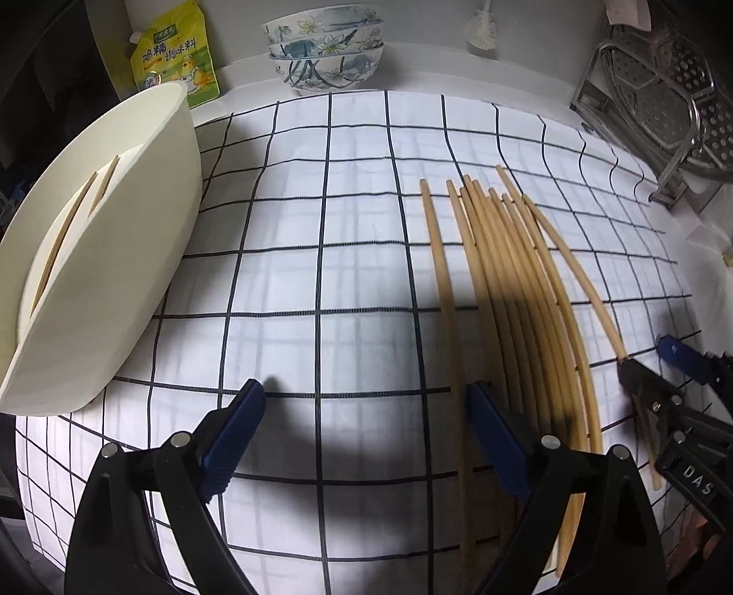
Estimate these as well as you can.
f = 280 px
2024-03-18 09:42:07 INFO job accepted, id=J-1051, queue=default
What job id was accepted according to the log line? The accepted job id is J-1051.
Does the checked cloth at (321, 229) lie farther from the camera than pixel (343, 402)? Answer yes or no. Yes
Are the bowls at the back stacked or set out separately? The bowls are stacked one inside another.
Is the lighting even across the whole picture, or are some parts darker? Uneven, with darker edges and shadows
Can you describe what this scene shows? A table covered with a white cloth with dark grid lines holds a row of wooden chopsticks on the right and a large pale container on the left. Patterned bowls and a yellow-green packet sit at the back, with a metal rack at the upper right. Black gripper jaws with blue pads reach in from the bottom, and part of another gripper is at the right edge.
